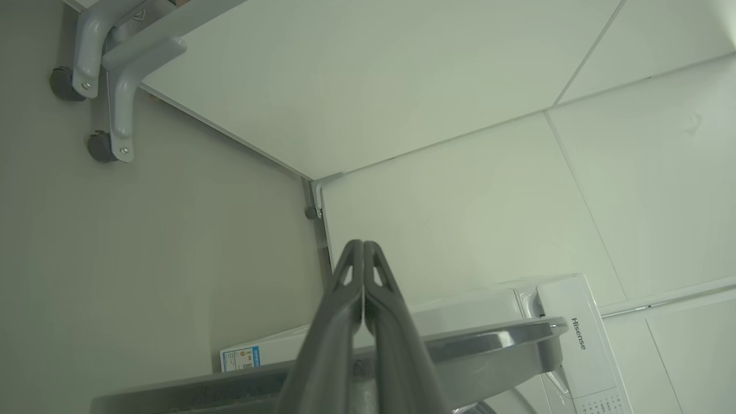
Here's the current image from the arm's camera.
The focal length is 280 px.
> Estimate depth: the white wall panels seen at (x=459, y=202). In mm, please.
1097 mm.
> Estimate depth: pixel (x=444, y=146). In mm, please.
1162 mm.
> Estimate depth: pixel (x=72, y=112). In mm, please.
506 mm.
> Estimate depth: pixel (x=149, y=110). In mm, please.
694 mm.
